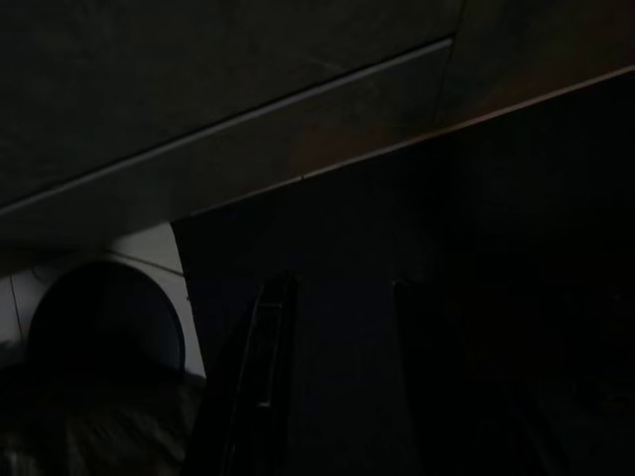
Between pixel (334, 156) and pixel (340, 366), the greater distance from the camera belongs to pixel (340, 366).
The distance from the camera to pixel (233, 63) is 10.7 inches.
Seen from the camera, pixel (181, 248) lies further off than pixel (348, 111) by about 12.7 inches.
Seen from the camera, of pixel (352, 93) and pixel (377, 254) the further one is pixel (377, 254).
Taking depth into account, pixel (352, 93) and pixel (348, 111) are 1.7 inches apart.
